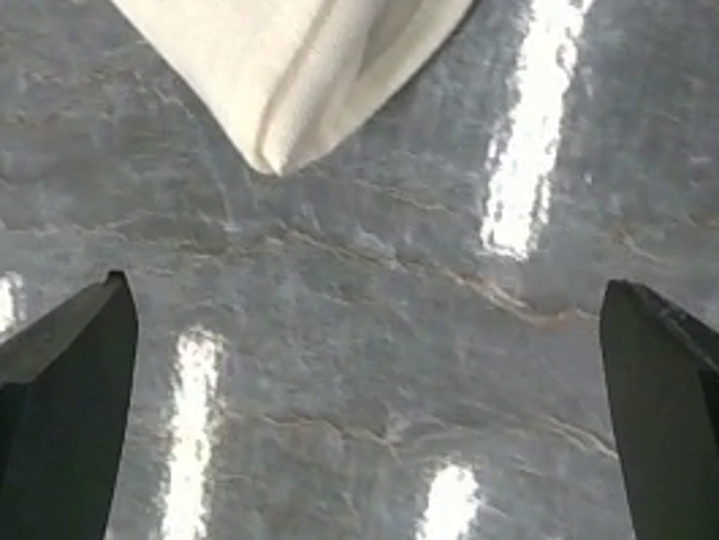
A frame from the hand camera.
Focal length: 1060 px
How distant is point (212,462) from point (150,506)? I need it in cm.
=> Measured in 3D, the distance from point (150,506) to point (212,462) is 3.5 centimetres.
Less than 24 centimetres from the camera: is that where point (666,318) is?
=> yes
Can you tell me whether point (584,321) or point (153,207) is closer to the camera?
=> Of the two, point (584,321) and point (153,207), the one nearest the camera is point (584,321).
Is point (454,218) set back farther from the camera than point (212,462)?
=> no
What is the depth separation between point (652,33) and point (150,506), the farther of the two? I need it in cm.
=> Relative to point (652,33), point (150,506) is further back by 13.0 centimetres.
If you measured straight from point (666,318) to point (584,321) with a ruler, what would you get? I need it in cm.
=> Straight-line distance, point (666,318) to point (584,321): 9.9 centimetres.
